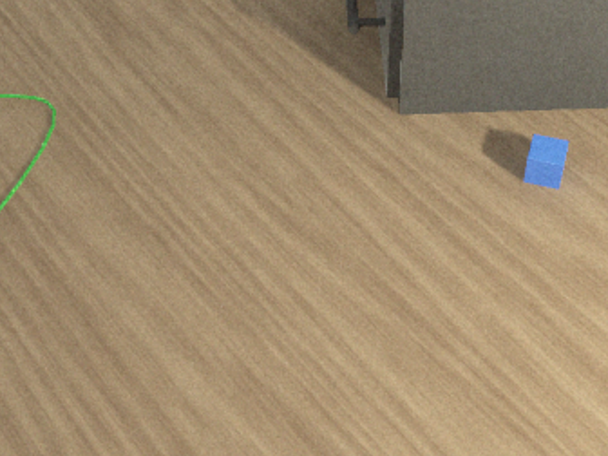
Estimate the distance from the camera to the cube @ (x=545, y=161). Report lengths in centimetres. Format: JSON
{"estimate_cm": 104.5}
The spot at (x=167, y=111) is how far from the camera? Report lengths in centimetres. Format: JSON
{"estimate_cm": 113.9}
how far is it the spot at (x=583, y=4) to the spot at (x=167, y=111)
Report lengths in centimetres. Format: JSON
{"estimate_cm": 40.0}
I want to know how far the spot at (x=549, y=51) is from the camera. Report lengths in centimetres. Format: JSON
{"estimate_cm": 107.5}
